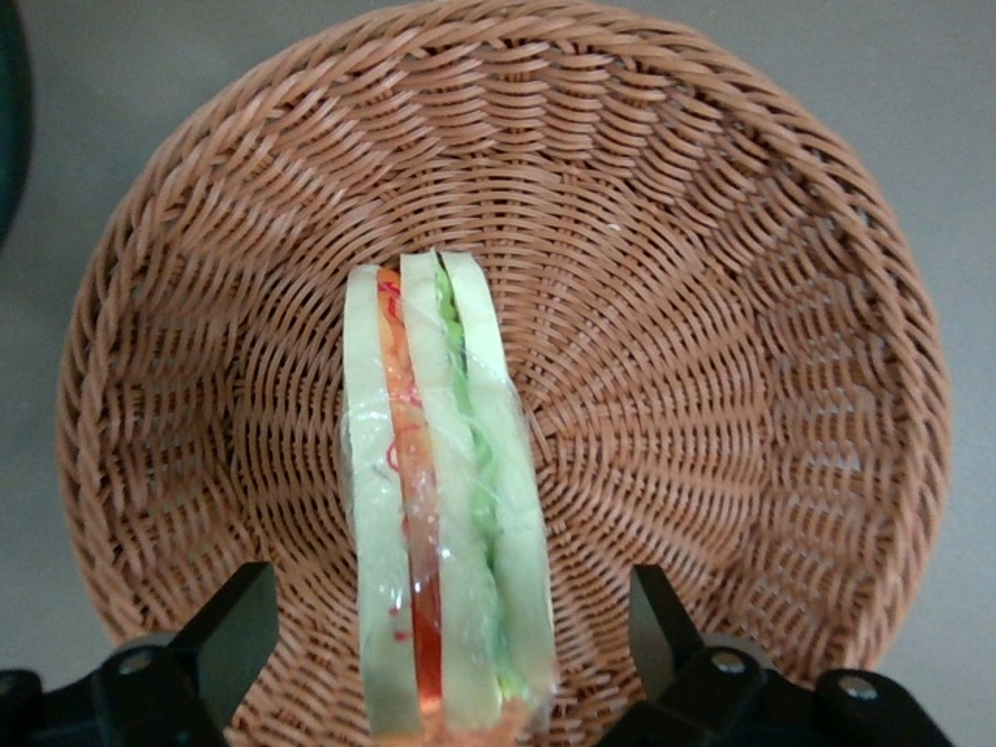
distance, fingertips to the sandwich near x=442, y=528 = 0.8 inches
